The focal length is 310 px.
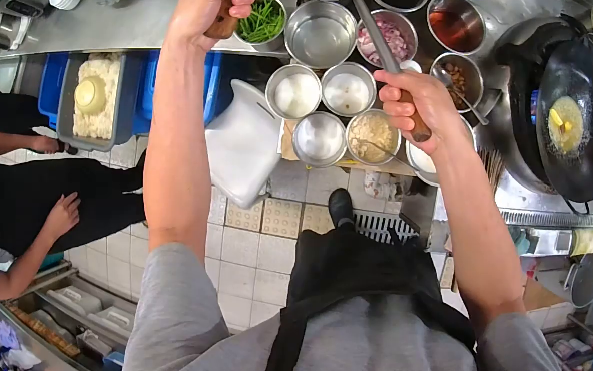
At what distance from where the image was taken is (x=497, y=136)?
71.2 centimetres

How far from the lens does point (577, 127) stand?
24.61 inches

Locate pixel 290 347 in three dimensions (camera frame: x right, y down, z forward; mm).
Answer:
(-6, 161, 274)

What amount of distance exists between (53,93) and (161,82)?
4.437 ft

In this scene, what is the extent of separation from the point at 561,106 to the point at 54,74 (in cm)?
206.1

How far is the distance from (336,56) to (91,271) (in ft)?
6.429

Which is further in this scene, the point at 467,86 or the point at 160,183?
the point at 467,86

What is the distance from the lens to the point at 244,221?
1.558 meters

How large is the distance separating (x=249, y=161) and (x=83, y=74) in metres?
0.761

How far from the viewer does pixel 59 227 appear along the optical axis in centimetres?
71.4

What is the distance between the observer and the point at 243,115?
1.044 m

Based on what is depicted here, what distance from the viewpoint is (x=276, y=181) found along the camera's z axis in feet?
5.040

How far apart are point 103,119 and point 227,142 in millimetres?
492

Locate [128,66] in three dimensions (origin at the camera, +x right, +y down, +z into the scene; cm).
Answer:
(-56.3, -37.8, 85.9)

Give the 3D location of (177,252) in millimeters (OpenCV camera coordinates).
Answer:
(-140, 83, 342)

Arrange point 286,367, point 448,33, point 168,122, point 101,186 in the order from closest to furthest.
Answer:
point 286,367
point 168,122
point 448,33
point 101,186

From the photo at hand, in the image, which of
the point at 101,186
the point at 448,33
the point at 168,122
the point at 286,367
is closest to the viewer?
the point at 286,367

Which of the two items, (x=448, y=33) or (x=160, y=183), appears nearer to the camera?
(x=160, y=183)

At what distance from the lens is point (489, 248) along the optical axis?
338 millimetres

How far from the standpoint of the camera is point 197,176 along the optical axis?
39.7cm

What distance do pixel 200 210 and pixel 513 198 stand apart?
33.80 inches

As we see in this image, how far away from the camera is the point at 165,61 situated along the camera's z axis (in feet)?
1.079
